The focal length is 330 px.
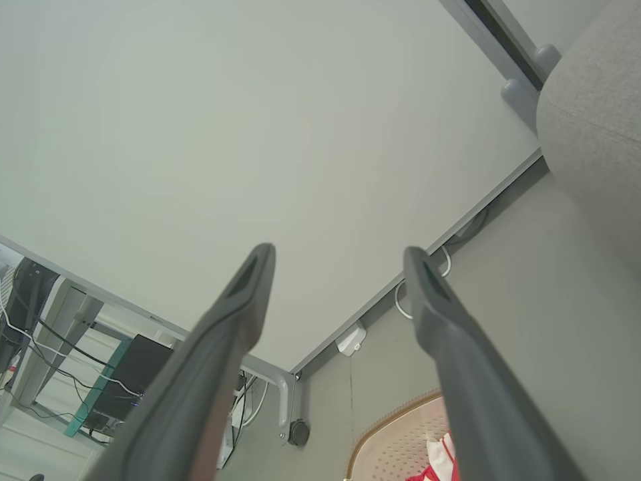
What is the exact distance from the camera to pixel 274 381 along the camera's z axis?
0.998 m

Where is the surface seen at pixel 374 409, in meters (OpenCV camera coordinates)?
(0.126, 0.393, 0.747)

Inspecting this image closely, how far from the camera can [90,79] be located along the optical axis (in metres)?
0.599

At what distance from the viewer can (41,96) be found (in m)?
0.615

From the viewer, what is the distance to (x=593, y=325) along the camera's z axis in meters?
0.464

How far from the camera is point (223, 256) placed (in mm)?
796

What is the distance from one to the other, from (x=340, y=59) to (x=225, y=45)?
0.201 metres

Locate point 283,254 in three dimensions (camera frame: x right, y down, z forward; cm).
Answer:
(-8.9, 3.3, 78.8)

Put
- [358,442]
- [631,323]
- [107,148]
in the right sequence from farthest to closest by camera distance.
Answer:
[107,148] > [358,442] > [631,323]

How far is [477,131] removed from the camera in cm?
63.7

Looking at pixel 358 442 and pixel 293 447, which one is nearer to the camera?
pixel 358 442

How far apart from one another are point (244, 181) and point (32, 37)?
0.432 metres

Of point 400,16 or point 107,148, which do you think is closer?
point 400,16

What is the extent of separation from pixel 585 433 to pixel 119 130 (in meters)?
0.919

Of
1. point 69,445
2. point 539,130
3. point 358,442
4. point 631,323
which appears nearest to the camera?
point 539,130

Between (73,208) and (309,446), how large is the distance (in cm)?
81.8

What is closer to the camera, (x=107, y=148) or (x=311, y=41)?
(x=311, y=41)

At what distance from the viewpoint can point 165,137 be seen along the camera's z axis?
0.653 meters

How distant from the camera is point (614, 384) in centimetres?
40.4

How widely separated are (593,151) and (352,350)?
79.5 centimetres

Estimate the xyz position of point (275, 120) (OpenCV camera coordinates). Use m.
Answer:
(-0.087, -0.232, 0.632)

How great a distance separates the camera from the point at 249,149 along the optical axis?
66.2 centimetres

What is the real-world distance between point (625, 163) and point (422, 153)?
0.451m
